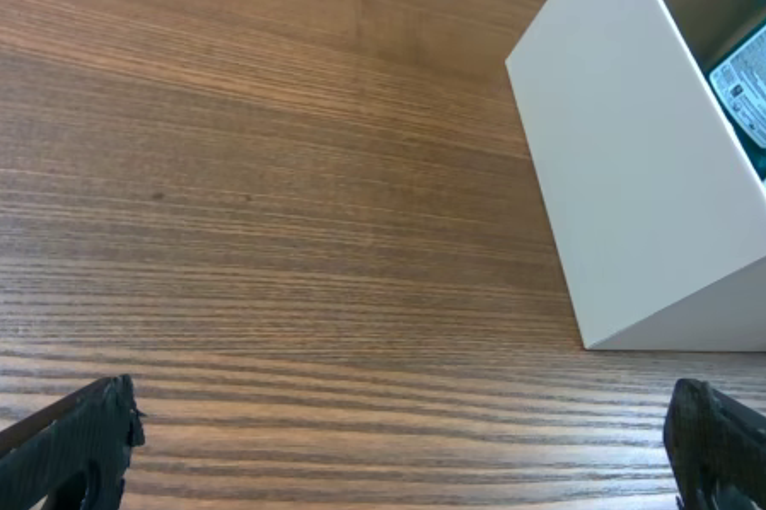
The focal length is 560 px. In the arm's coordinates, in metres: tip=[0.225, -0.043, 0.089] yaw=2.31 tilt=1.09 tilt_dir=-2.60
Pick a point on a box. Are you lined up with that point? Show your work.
Box: pixel (693, 275)
Spot straight below the gripper: (286, 484)
Error right in the picture ≈ 0.124 m
Error up in the picture ≈ 0.064 m
Picture right, in the arm's axes = (cos(yaw), sin(yaw)) = (cos(2.31), sin(2.31)) = (-0.674, 0.739)
Picture up, in the arm's axes = (-sin(yaw), cos(yaw)) = (-0.739, -0.674)
Move = error right × picture right + error up × picture up = 0.124 × (-0.674, 0.739) + 0.064 × (-0.739, -0.674) = (-0.131, 0.048) m
New position = tip + move = (0.225, -0.043) + (-0.131, 0.048) = (0.094, 0.005) m
Length of the move = √((-0.131)² + 0.048²) = 0.140 m
Lined up (within 0.02 m)? 0.140 ≥ 0.02, so no
